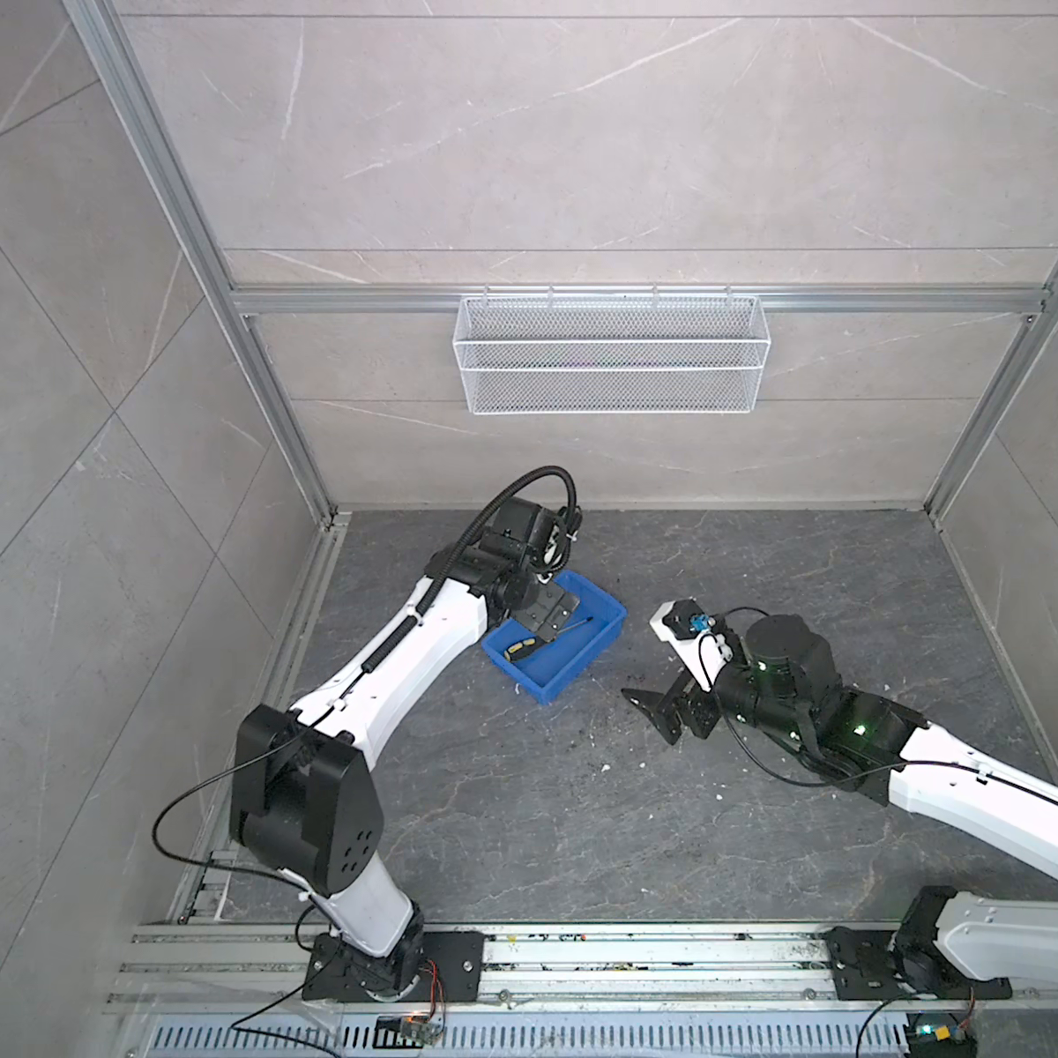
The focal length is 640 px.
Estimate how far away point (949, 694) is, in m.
0.989
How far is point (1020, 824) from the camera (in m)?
0.469
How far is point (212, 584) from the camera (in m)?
0.917
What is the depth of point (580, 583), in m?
1.056
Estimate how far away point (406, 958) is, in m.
0.657
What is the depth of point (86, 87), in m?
0.700
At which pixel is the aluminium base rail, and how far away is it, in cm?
(573, 991), 74.0 cm
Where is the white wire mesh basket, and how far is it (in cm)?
(509, 365), 95.9 cm
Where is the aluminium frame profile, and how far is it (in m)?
(100, 24), 0.689 m
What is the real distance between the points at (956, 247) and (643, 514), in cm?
63.6
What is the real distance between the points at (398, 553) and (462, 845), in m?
0.539
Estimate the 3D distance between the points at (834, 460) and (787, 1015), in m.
0.872
